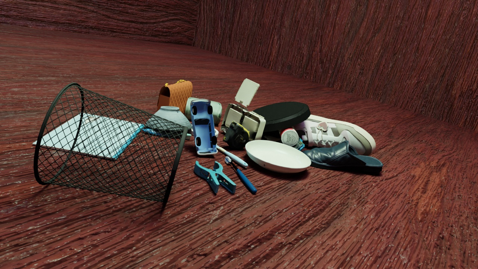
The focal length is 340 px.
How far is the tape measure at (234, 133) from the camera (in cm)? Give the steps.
Edge pixels: (227, 128), (246, 143)
True span across the line of sight ≈ 6.9 cm
Apparent span = √((246 - 227)² + (143 - 128)²) = 24 px
Distance = focal length × true span / apparent span = 340 × 6.9 / 24 = 97.8 cm
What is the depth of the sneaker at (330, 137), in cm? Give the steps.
Edge pixels: (294, 127), (376, 144)
True span across the line of sight ≈ 27.8 cm
Apparent span = √((376 - 294)² + (144 - 127)²) = 84 px
Distance = focal length × true span / apparent span = 340 × 27.8 / 84 = 112.5 cm
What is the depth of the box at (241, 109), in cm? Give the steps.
Edge pixels: (243, 80), (227, 129)
True span across the line of sight ≈ 15.6 cm
Apparent span = √((243 - 227)² + (129 - 80)²) = 52 px
Distance = focal length × true span / apparent span = 340 × 15.6 / 52 = 102.0 cm
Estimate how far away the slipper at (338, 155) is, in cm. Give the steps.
Edge pixels: (303, 153), (379, 160)
True span across the line of sight ≈ 23.0 cm
Apparent span = √((379 - 303)² + (160 - 153)²) = 76 px
Distance = focal length × true span / apparent span = 340 × 23.0 / 76 = 102.9 cm
